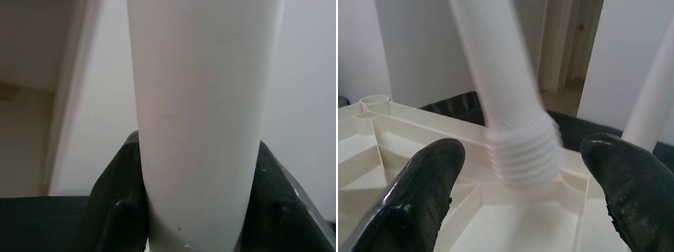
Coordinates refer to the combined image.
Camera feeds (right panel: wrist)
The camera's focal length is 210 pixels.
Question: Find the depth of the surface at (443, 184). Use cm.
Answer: 7.5 centimeters

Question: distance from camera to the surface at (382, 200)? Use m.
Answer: 0.058 meters

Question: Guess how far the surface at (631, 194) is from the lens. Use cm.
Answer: 6.6 centimeters

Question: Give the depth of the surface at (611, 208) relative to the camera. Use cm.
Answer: 7.8 centimeters

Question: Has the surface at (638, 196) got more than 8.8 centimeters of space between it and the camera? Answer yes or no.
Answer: no

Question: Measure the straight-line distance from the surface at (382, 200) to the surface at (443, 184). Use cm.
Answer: 2.1 centimeters

